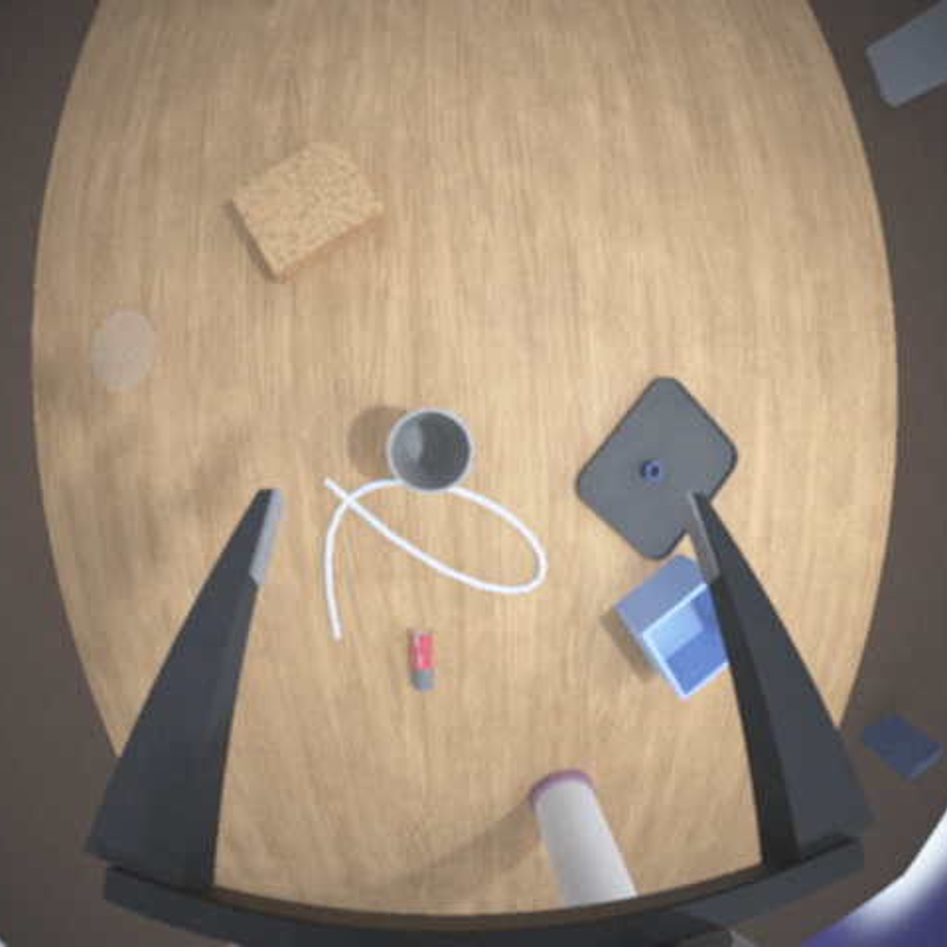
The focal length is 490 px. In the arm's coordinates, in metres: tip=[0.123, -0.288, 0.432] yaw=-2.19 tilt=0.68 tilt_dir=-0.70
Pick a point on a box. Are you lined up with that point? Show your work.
Box: pixel (308, 208)
Spot straight below the gripper: (432, 422)
Gap right in the image ≈ -0.119 m
Gap up in the image ≈ 0.201 m
Image right, in the arm's axes = (cos(yaw), sin(yaw)) = (cos(-2.19), sin(-2.19)) = (-0.580, -0.814)
Image up, in the arm's axes = (-sin(yaw), cos(yaw)) = (0.814, -0.580)
Move = gap right * image right + gap up * image up = -0.119 * (-0.580, -0.814) + 0.201 * (0.814, -0.580) = (0.233, -0.020) m
New position = tip + move = (0.123, -0.288) + (0.233, -0.020) = (0.356, -0.308) m
Distance to move = sqrt(0.233^2 + (-0.020)^2) = 0.234 m
Lined up (within 0.02 m)? 0.234 >= 0.02, so no
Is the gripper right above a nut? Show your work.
Nut: pixel (646, 470)
Spot straight below the gripper: (432, 422)
Gap right in the image ≈ 0.219 m
Gap up in the image ≈ -0.043 m
Image right, in the arm's axes = (cos(yaw), sin(yaw)) = (cos(-2.19), sin(-2.19)) = (-0.580, -0.814)
Image up, in the arm's axes = (-sin(yaw), cos(yaw)) = (0.814, -0.580)
Move = gap right * image right + gap up * image up = 0.219 * (-0.580, -0.814) + (-0.043) * (0.814, -0.580) = (-0.162, -0.153) m
New position = tip + move = (0.123, -0.288) + (-0.162, -0.153) = (-0.039, -0.441) m
Distance to move = sqrt((-0.162)^2 + (-0.153)^2) = 0.223 m
Lined up (within 0.02 m)? 0.223 >= 0.02, so no
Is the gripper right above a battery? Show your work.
Battery: pixel (423, 659)
Spot straight below the gripper: (432, 422)
Gap right in the image ≈ -0.008 m
Gap up in the image ≈ -0.242 m
Image right, in the arm's axes = (cos(yaw), sin(yaw)) = (cos(-2.19), sin(-2.19)) = (-0.580, -0.814)
Image up, in the arm's axes = (-sin(yaw), cos(yaw)) = (0.814, -0.580)
Move = gap right * image right + gap up * image up = -0.008 * (-0.580, -0.814) + (-0.242) * (0.814, -0.580) = (-0.192, 0.147) m
New position = tip + move = (0.123, -0.288) + (-0.192, 0.147) = (-0.069, -0.141) m
Distance to move = sqrt((-0.192)^2 + 0.147^2) = 0.242 m
Lined up (within 0.02 m)? 0.242 >= 0.02, so no
